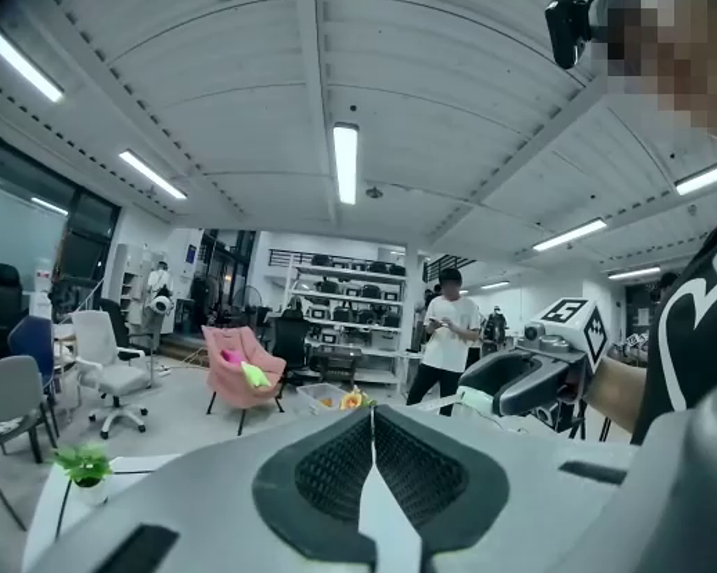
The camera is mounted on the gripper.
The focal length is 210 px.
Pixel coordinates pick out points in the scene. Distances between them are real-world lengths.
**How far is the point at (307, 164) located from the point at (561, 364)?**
They're about 2.9 meters apart.

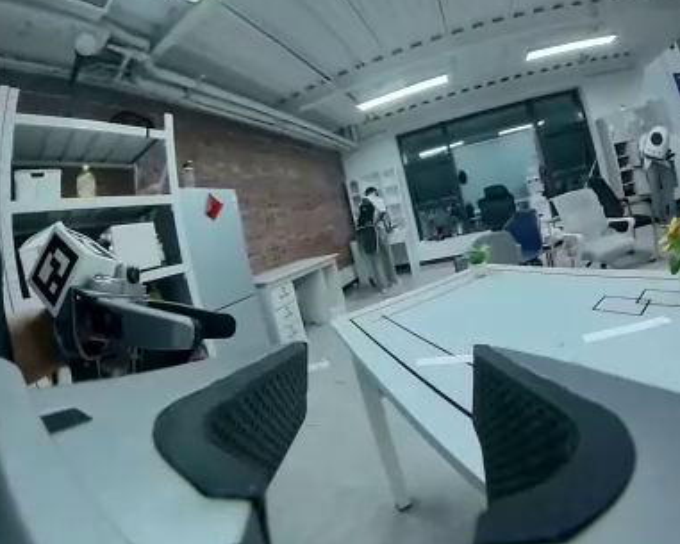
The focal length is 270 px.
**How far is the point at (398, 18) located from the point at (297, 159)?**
They're about 2.5 meters apart.

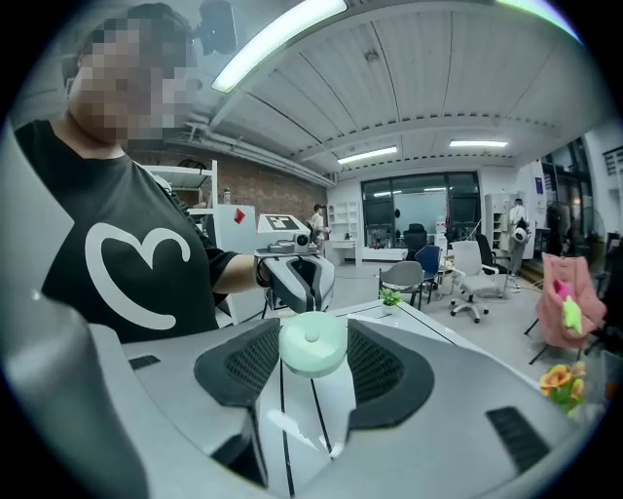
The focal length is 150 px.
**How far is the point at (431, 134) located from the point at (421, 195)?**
They're about 1.9 meters apart.

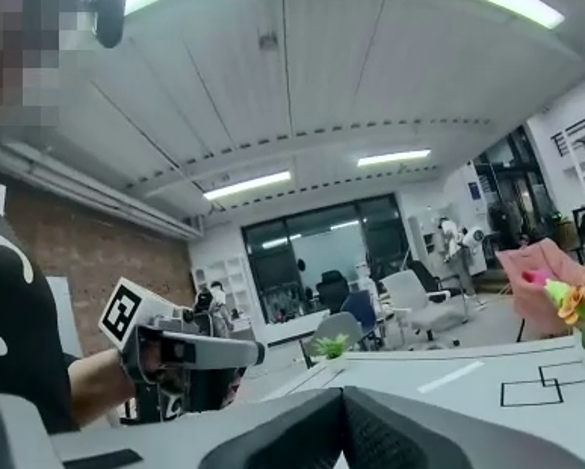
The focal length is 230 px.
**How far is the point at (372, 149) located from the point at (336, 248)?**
They're about 2.0 meters apart.

